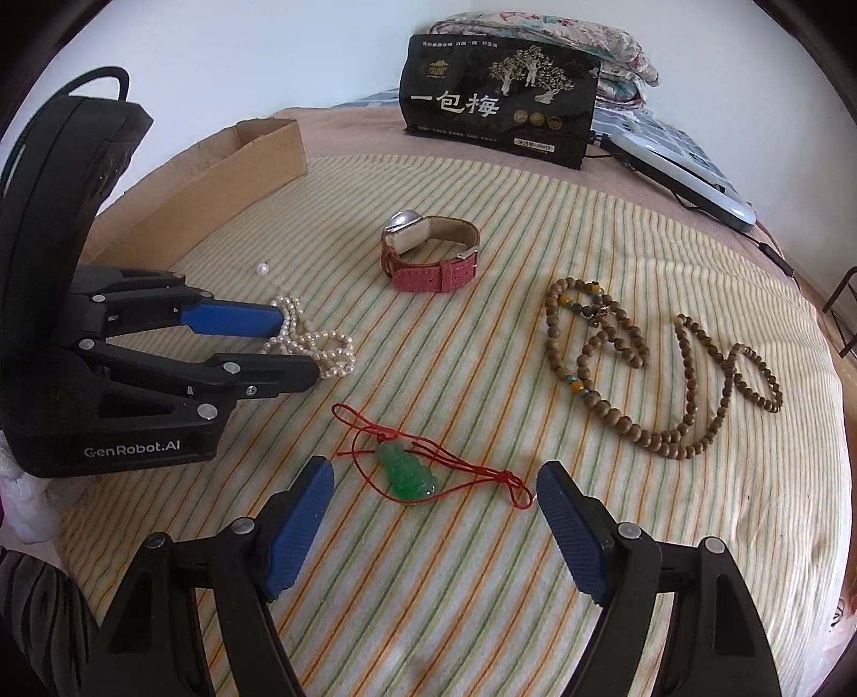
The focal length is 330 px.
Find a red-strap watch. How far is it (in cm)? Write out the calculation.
Location: (406, 231)
Edge pixels: (381, 247), (477, 258)
Size in pixels = √((477 − 381)² + (258 − 247)²) = 97 px
Actual size ≈ 5.3 cm
Depth = focal length × actual size ÷ size in pixels = 330 × 5.3 ÷ 97 = 18.0 cm
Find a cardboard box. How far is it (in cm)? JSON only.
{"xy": [221, 175], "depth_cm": 20.7}
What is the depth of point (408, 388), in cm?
14.8
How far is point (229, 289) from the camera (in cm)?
19.1
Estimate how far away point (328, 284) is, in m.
0.19
